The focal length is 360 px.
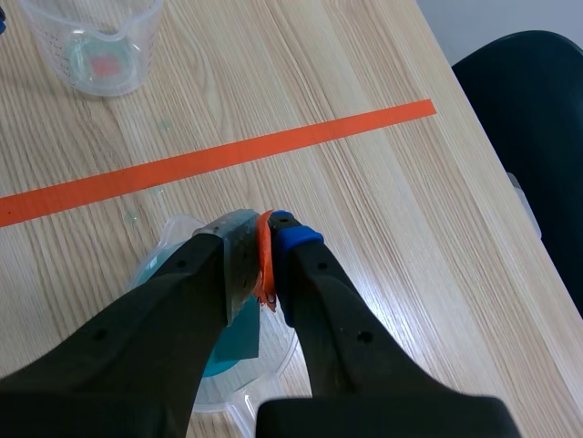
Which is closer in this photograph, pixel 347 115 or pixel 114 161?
pixel 114 161

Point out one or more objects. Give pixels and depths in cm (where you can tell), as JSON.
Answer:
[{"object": "strip", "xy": [265, 260], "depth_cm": 10.9}, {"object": "beaker", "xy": [174, 234]}]

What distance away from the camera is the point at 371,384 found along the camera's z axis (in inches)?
2.17

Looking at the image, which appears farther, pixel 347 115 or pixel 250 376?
pixel 347 115

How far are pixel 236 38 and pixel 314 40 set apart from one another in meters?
0.088

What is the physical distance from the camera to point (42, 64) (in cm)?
27.4

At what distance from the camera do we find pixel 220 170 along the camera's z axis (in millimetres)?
306

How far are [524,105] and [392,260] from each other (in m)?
0.307

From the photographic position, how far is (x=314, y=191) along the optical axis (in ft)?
1.099

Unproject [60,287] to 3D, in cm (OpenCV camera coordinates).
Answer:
(-16.2, 4.9, 24.1)

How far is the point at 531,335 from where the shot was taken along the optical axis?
390 millimetres

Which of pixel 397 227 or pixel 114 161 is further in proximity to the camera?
pixel 397 227

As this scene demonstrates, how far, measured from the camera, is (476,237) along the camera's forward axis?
1.302 feet

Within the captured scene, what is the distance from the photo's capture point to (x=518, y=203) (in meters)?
0.439

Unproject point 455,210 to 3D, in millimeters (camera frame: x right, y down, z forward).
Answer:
(177, -7, 396)

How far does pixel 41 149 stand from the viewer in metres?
0.259

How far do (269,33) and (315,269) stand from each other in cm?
34.2

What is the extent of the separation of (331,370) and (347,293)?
1.7 centimetres
